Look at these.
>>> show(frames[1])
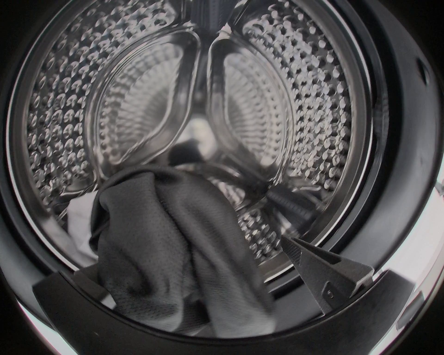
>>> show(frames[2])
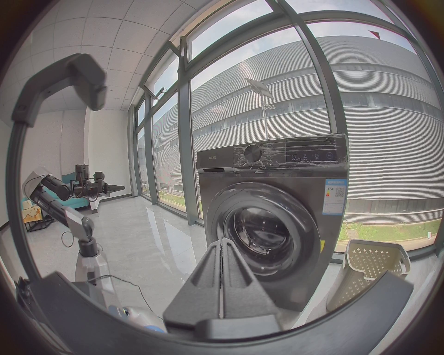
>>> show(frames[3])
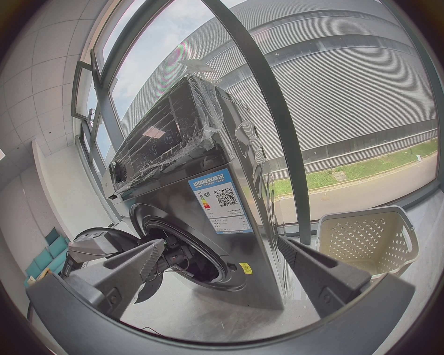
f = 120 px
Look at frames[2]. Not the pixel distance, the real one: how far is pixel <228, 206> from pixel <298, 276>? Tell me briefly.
Just about 42.5 centimeters.
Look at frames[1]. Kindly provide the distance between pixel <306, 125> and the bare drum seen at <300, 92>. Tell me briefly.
About 7.8 centimeters.
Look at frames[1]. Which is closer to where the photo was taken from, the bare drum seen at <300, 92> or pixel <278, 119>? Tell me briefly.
Looks like the bare drum seen at <300, 92>.
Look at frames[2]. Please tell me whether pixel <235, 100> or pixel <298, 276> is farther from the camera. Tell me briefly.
Looks like pixel <235, 100>.
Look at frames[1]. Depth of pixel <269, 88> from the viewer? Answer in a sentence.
It's roughly 24.4 centimeters from the lens.
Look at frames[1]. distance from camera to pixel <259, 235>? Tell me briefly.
Roughly 28.7 centimeters from the viewpoint.
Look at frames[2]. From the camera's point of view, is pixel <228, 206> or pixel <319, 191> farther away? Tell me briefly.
Pixel <228, 206>, I'd say.
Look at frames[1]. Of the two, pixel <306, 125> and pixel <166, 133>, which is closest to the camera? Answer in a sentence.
It's pixel <166, 133>.
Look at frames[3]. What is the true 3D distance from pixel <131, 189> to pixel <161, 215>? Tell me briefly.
Approximately 9.8 centimeters.
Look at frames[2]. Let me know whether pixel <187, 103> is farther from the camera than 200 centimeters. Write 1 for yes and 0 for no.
0
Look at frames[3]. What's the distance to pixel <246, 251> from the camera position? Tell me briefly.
20.6 centimeters from the camera.
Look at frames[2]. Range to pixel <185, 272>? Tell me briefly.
Around 74.5 centimeters.
